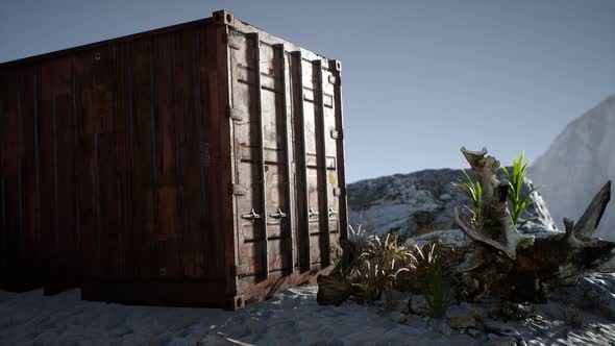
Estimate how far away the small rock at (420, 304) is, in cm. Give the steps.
Opposite edges: (409, 304), (428, 304)
Actual span ≈ 20.7 cm
Span in the image = 428 - 409 = 19 px
Focal length ≈ 530 px
Depth = focal length × actual span / span in the image = 530 × 20.7 / 19 = 577.4 cm
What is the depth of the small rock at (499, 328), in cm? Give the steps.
Opposite edges: (483, 326), (520, 334)
Actual span ≈ 36.9 cm
Span in the image = √((520 - 483)² + (334 - 326)²) = 38 px
Depth = focal length × actual span / span in the image = 530 × 36.9 / 38 = 514.7 cm
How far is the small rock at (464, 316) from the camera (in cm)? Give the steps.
Opposite edges: (445, 320), (484, 313)
Actual span ≈ 40.0 cm
Span in the image = √((484 - 445)² + (320 - 313)²) = 40 px
Depth = focal length × actual span / span in the image = 530 × 40.0 / 40 = 530.0 cm
